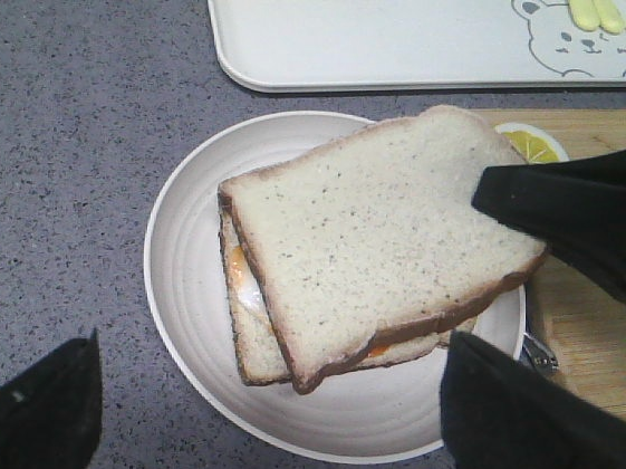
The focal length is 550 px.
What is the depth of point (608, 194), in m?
0.220
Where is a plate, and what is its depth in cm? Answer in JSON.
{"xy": [192, 290], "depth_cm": 28.7}
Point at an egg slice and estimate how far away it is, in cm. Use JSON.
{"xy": [244, 284], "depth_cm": 27.1}
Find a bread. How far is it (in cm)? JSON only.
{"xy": [381, 236], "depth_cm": 24.2}
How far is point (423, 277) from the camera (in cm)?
23.3
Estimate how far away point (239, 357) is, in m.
0.263
